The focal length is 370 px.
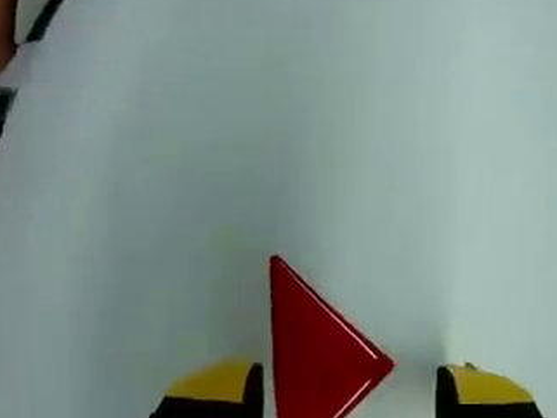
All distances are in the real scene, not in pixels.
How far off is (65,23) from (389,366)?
0.247 metres

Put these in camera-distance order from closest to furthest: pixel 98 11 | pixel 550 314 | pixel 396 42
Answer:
1. pixel 550 314
2. pixel 396 42
3. pixel 98 11

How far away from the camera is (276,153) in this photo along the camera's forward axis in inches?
5.50

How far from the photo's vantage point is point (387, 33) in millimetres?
142

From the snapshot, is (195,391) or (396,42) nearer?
(195,391)

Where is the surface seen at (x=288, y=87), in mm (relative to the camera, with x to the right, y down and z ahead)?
(3, -49, 144)

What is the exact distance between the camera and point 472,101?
0.131 m

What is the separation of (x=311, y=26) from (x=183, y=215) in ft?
0.320

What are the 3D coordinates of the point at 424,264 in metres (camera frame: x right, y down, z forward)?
(0.052, 0.021, 0.124)

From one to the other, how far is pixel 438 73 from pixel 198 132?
103mm

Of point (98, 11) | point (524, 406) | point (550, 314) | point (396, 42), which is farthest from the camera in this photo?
point (98, 11)

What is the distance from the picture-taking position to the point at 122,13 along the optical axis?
0.551 feet

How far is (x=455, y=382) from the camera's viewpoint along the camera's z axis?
0.086 metres

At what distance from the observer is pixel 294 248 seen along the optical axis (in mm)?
132

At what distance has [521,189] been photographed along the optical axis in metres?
0.122

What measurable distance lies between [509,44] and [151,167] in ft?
0.558

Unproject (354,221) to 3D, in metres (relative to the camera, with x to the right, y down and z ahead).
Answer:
(0.028, 0.004, 0.131)

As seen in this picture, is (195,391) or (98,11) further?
(98,11)

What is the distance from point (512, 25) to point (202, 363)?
0.205 m

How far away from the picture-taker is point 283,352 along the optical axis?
0.126 m

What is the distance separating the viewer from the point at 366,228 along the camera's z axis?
0.425ft

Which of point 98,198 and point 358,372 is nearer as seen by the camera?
point 358,372

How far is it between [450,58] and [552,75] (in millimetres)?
54
